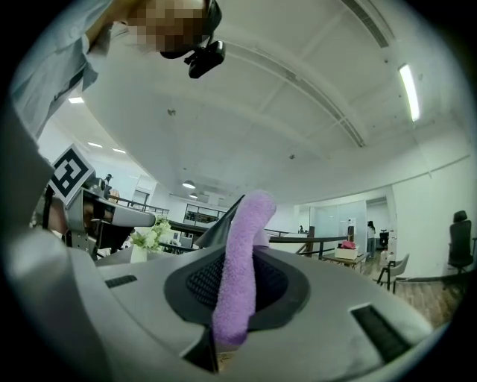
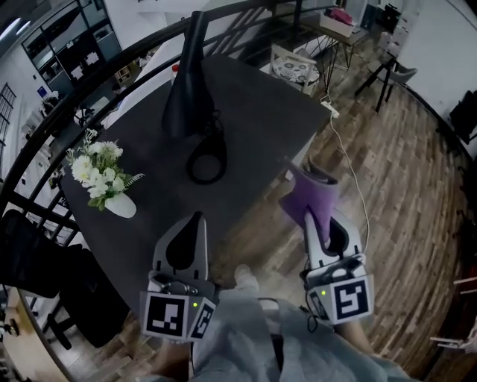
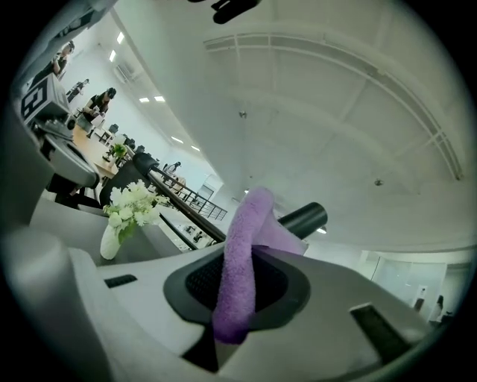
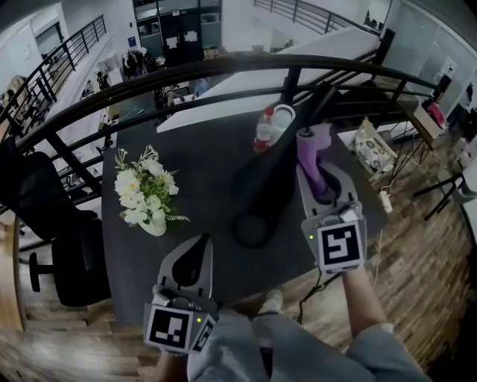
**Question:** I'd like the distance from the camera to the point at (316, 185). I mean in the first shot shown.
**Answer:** 3.4 m

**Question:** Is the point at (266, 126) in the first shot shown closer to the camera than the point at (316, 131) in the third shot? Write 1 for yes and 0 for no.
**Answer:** 0

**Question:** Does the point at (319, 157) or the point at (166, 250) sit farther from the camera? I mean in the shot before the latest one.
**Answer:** the point at (319, 157)

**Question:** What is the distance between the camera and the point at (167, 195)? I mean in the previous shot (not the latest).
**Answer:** 0.9 m

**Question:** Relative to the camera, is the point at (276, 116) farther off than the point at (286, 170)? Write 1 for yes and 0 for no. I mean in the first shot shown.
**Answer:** 0

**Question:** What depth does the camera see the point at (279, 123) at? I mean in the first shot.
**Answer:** 2.5 m

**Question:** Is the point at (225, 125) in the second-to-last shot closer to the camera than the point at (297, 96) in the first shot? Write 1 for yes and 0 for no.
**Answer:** 0

